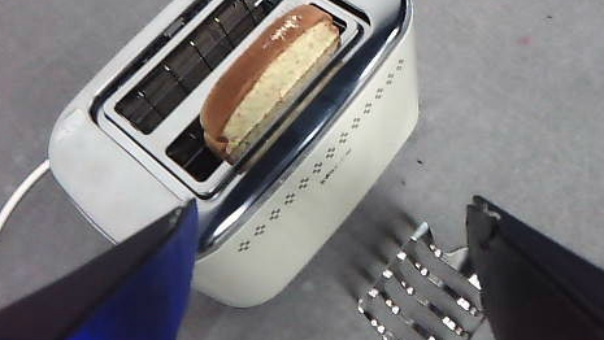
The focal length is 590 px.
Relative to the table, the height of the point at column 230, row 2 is 17 cm.
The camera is 50 cm above the table.
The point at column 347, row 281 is 0 cm above the table.
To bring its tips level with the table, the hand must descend 37 cm.
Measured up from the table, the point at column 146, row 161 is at 18 cm.
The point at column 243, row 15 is 15 cm above the table.
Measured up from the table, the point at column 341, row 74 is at 18 cm.
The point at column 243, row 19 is 15 cm above the table.
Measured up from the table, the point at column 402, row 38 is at 17 cm.
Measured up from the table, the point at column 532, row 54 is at 0 cm.
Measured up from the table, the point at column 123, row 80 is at 18 cm.
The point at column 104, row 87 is 18 cm above the table.
